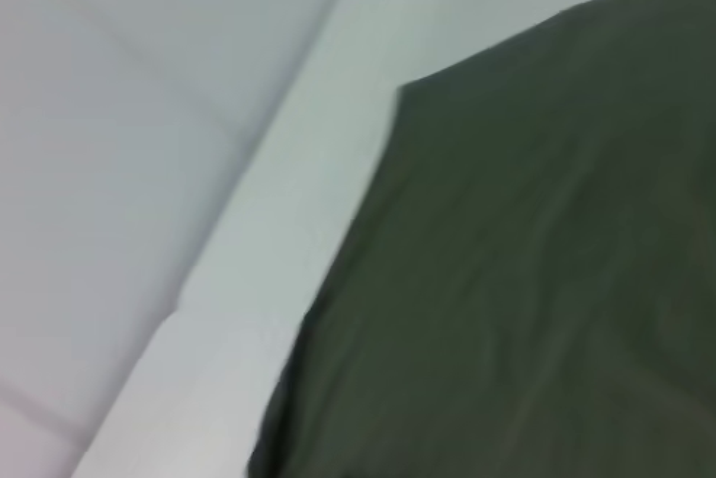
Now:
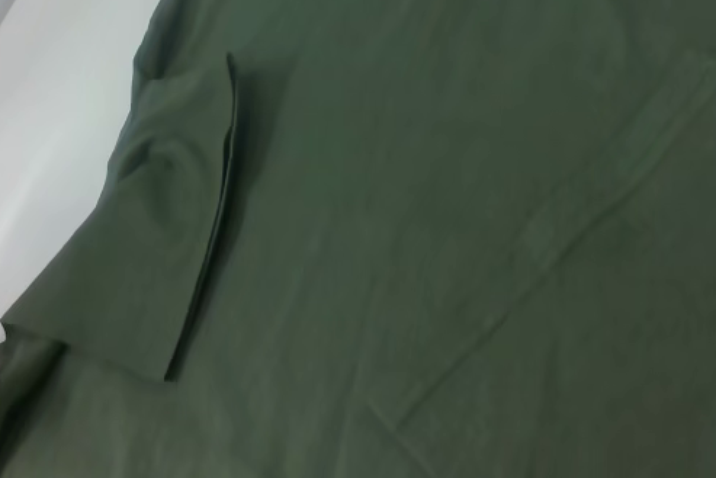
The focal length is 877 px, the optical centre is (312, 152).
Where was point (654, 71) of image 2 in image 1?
out of view
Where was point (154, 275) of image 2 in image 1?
out of view
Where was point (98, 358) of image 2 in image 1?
out of view
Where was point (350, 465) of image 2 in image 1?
out of view
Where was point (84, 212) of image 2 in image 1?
out of view
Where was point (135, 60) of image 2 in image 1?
[245, 475]
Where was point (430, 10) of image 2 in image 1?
[546, 437]
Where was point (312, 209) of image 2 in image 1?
out of view
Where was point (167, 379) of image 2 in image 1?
out of view
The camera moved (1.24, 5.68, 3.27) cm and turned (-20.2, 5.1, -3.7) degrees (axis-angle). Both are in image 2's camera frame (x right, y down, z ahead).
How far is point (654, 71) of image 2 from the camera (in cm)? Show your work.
Match in image 1: out of view, so can't triangulate
Depth ≈ 34.1 cm
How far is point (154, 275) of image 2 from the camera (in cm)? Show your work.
Match in image 1: out of view, so can't triangulate
Depth ≈ 48.7 cm
